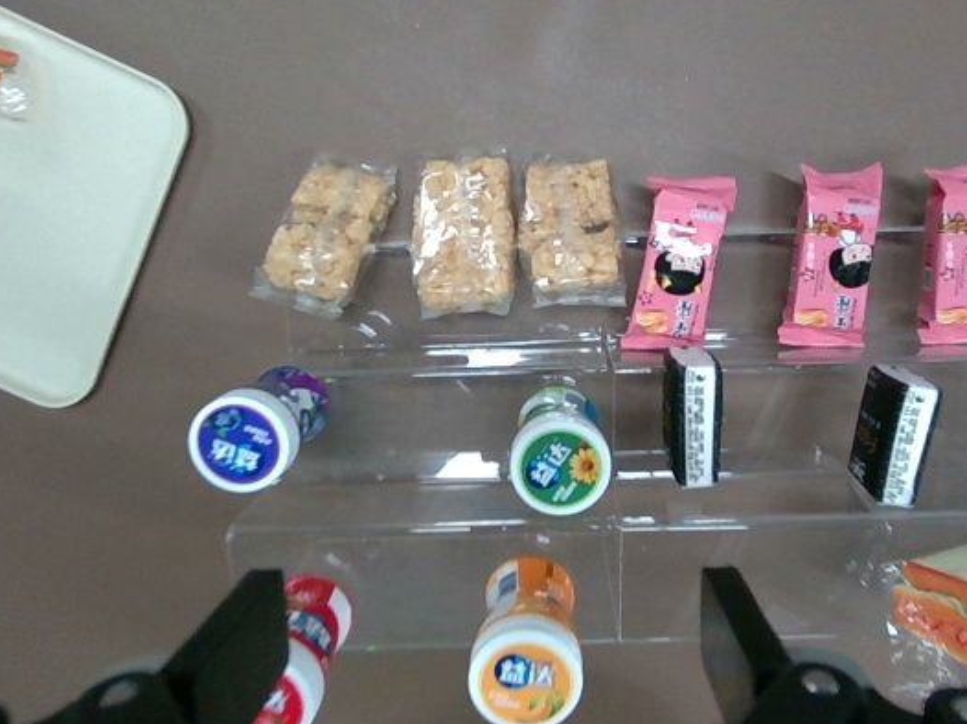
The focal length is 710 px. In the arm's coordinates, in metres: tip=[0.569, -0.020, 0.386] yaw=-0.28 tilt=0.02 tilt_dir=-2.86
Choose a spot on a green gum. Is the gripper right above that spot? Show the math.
Green gum: pixel (559, 458)
Spot straight below the gripper: (544, 330)
Error right in the picture: about 0.011 m
Error up in the picture: about -0.046 m
Picture right, in the arm's axes = (cos(yaw), sin(yaw)) = (cos(-0.28), sin(-0.28)) = (0.961, -0.276)
Picture up, in the arm's axes = (-sin(yaw), cos(yaw)) = (0.276, 0.961)
Move = error right * picture right + error up * picture up = 0.011 * (0.961, -0.276) + (-0.046) * (0.276, 0.961) = (-0.002, -0.047) m
Goal = tip + move = (0.569, -0.020) + (-0.002, -0.047) = (0.567, -0.067) m
Distance to move = sqrt((-0.002)^2 + (-0.047)^2) = 0.047 m
Lined up (within 0.02 m)? 0.047 >= 0.02, so no
